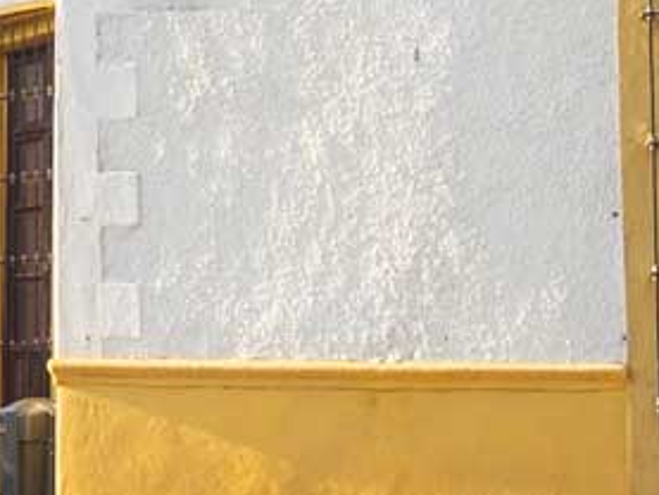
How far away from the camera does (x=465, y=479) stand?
7.06 meters

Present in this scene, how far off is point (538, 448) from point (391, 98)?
114cm

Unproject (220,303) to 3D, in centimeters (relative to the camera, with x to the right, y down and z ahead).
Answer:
(-34, 17, 703)

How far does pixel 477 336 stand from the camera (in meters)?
7.12

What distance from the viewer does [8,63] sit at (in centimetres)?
1101

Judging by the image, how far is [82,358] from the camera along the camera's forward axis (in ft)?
22.8

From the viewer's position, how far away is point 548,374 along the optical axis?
280 inches

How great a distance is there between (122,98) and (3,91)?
4.07m

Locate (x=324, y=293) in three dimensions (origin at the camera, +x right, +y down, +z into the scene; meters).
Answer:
(-0.03, 0.14, 7.07)

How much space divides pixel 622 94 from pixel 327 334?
3.82 feet

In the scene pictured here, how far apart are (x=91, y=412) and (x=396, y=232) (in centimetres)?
108

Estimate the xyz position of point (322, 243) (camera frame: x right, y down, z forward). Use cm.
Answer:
(-3, -1, 707)

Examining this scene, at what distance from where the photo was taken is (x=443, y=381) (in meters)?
7.07

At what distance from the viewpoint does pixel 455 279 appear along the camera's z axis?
7114mm

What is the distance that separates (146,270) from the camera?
700 cm

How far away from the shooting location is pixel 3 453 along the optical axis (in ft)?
22.9
